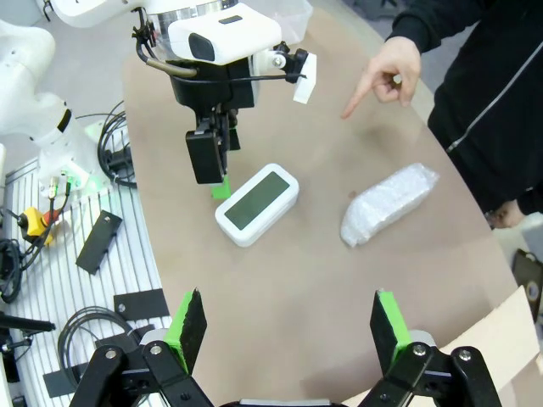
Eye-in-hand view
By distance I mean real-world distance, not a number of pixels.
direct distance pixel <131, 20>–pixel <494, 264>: 310 centimeters.
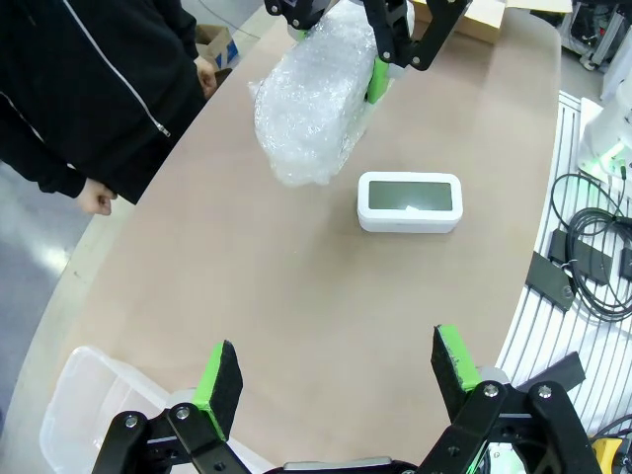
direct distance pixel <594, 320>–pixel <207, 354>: 68 centimeters.
